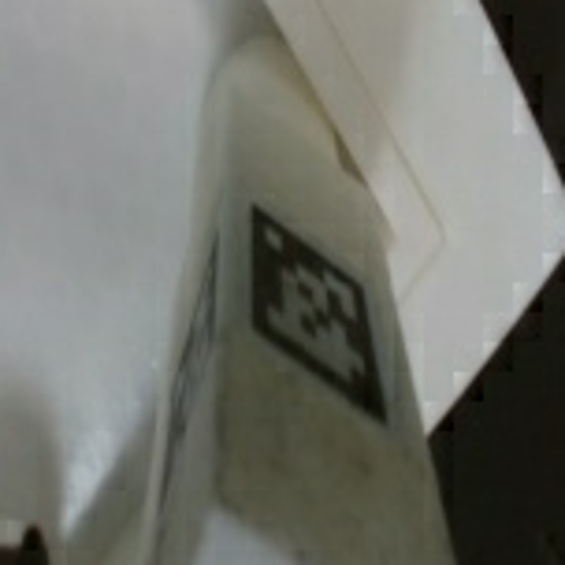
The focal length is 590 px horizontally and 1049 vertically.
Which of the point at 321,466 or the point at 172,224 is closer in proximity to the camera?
the point at 321,466

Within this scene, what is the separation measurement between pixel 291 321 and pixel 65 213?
0.087 m

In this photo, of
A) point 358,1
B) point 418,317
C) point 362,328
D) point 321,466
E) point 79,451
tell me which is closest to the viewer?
point 321,466

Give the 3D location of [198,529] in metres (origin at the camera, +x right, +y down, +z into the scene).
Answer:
(-0.008, 0.013, 0.057)

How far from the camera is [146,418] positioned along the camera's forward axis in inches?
6.43

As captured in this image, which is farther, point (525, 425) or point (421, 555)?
point (525, 425)

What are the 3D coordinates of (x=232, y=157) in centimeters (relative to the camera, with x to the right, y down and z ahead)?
(-0.8, -1.2, 9.9)

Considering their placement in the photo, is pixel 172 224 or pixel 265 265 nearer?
pixel 265 265

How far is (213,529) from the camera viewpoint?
0.055 metres

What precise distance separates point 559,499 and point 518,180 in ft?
0.282

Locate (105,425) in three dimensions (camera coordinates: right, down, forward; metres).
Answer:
(-0.050, 0.023, 0.163)

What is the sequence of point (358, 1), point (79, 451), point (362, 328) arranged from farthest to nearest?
point (79, 451)
point (358, 1)
point (362, 328)

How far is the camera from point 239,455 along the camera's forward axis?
0.060 meters

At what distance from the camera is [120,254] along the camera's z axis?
0.489 feet

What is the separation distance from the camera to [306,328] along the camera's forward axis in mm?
80

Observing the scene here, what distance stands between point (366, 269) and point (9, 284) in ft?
0.323

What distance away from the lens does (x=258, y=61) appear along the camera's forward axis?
128 millimetres

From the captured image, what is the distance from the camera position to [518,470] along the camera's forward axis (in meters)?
0.180

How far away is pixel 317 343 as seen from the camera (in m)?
0.080

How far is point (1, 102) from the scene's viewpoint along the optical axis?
0.446 feet

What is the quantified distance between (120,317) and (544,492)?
0.424 feet

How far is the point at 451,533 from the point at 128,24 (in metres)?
0.128
